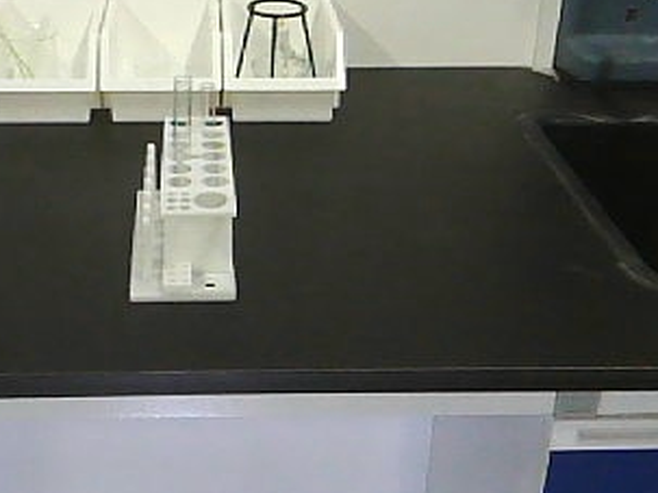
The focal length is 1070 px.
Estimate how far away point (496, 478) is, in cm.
114.2
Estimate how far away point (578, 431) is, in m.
0.969
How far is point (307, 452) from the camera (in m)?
1.403
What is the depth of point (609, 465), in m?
0.985
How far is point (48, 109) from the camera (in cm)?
136.4
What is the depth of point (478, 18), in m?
1.535
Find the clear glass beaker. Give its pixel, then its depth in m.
(33, 40), 1.497 m
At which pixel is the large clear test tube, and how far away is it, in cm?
(181, 98), 135.0 cm
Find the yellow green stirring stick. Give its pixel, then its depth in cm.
(14, 51), 143.5 cm
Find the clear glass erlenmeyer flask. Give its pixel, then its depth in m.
(274, 46), 1.460 m
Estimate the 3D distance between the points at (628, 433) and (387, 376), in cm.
24.8
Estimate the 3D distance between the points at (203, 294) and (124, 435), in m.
0.456
